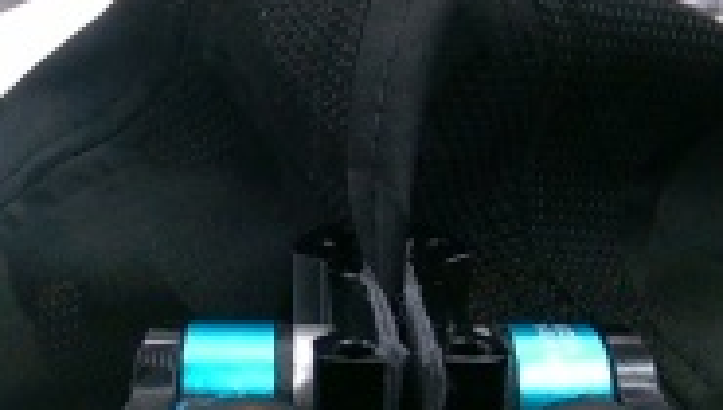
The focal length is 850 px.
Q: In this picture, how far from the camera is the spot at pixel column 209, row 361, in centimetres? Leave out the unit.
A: 8.5
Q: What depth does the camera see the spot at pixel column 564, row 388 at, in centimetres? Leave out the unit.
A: 8.3
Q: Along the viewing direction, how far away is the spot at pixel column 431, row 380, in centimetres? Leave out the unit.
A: 8.0
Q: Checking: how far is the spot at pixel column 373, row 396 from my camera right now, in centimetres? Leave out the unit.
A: 7.9
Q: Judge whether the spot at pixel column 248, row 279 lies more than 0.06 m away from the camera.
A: yes
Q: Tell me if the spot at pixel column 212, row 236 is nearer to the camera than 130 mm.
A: yes
